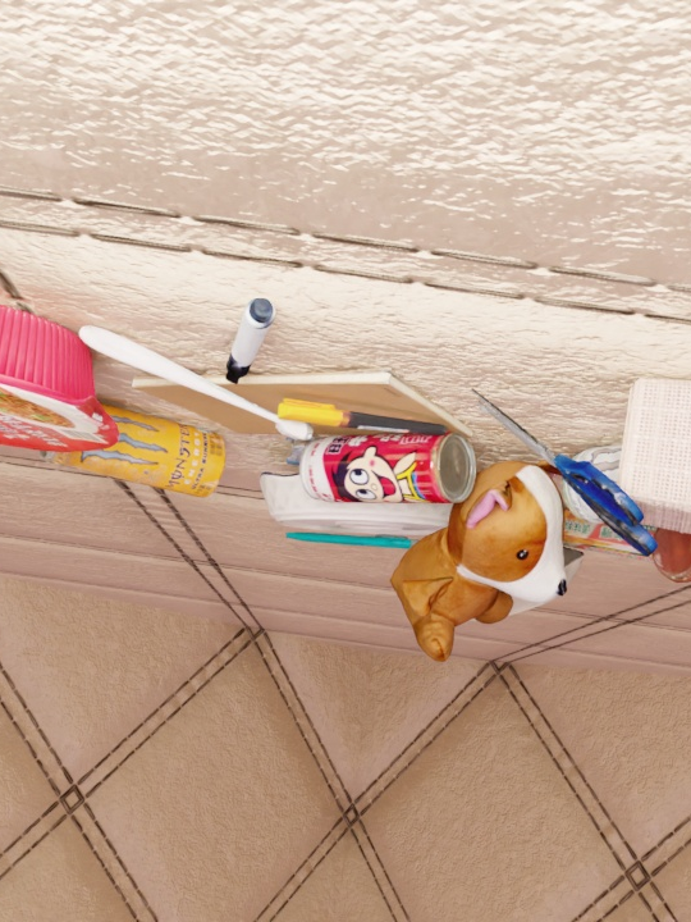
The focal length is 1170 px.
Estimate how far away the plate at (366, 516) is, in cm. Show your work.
Edge pixels: (260, 488), (446, 525)
Actual size ≈ 17.2 cm
Apparent size = √((446 − 260)² + (525 − 488)²) = 190 px
Distance = focal length × actual size ÷ apparent size = 1170 × 17.2 ÷ 190 = 105.9 cm
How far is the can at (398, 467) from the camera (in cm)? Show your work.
Edge pixels: (299, 467), (476, 467)
Actual size ≈ 13.7 cm
Apparent size = 476 − 299 = 177 px
Distance = focal length × actual size ÷ apparent size = 1170 × 13.7 ÷ 177 = 90.6 cm
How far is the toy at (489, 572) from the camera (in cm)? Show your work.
Edge pixels: (397, 597), (562, 504)
Actual size ≈ 15.2 cm
Apparent size = √((562 − 397)² + (597 − 504)²) = 189 px
Distance = focal length × actual size ÷ apparent size = 1170 × 15.2 ÷ 189 = 94.1 cm
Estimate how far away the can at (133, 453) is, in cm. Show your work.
Edge pixels: (53, 456), (212, 493)
Actual size ≈ 13.6 cm
Apparent size = √((212 − 53)² + (493 − 456)²) = 163 px
Distance = focal length × actual size ÷ apparent size = 1170 × 13.6 ÷ 163 = 97.6 cm
